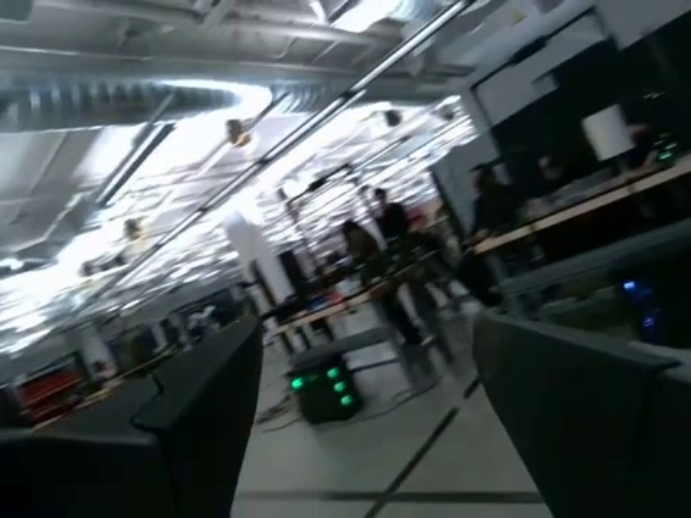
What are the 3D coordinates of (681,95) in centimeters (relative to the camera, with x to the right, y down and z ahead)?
(184.2, -89.6, 260.4)

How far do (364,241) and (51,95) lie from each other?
94.96 inches

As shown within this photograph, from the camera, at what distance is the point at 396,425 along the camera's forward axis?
10.195 ft

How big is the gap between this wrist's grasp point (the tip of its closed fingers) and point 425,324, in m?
3.908

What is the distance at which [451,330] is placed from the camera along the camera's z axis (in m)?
4.405

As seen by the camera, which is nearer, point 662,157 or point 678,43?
point 662,157

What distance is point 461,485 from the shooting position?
2.108 meters

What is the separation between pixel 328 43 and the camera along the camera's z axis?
3.864 meters

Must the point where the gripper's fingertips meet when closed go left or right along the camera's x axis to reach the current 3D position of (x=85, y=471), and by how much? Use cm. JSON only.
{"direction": "left", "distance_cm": 3.1}

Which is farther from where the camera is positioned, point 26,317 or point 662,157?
point 26,317

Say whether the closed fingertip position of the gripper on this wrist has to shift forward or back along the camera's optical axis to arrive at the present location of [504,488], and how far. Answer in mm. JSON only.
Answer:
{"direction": "forward", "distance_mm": 1839}

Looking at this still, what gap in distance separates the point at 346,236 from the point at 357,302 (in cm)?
70.3

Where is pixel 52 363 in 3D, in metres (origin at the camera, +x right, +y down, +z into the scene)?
(-2.874, 1.024, 4.471)

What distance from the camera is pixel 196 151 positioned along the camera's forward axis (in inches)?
181.32

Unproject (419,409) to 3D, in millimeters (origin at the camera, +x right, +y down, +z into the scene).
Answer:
(499, 1018, 3189)

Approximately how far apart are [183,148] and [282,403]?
272.5cm

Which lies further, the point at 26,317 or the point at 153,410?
the point at 26,317

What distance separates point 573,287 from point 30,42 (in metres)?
3.536

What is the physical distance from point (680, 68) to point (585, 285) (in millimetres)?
1337

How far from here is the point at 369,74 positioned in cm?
413.6

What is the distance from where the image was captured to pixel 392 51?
4104 mm

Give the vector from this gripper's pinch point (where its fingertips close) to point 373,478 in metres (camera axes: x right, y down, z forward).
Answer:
(0.142, 1.161, 2.409)

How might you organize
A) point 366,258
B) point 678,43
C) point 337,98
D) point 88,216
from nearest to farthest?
point 678,43, point 366,258, point 337,98, point 88,216

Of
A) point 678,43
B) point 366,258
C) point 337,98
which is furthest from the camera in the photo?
point 337,98

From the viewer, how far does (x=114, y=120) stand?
295.9 cm

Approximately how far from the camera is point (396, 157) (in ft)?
15.395

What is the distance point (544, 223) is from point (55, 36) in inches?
115.92
